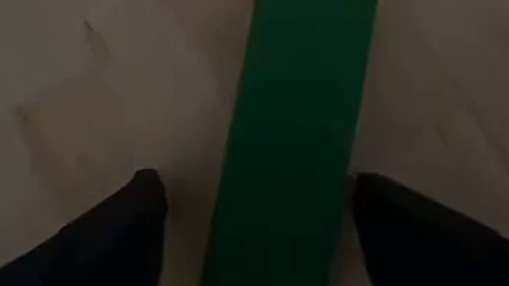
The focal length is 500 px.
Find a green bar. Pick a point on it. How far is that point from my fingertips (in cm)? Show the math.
Where the fingertips would meet: at (268, 198), depth ≈ 11.0 cm
Green bar: at (288, 145), depth ≈ 9.8 cm
Forward = object depth − fingertip depth = 9.8 − 11.0 = -1.2 cm
Right of the fingertips ≈ 0.3 cm
Down from the fingertips ≈ -1.2 cm
Distance = √(forward² + right² + down²) = √((-1.2)² + 0.3² + (-1.2)²) = 1.7 cm
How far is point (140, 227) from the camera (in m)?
0.080
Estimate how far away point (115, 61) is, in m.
0.117
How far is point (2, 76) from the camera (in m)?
0.117
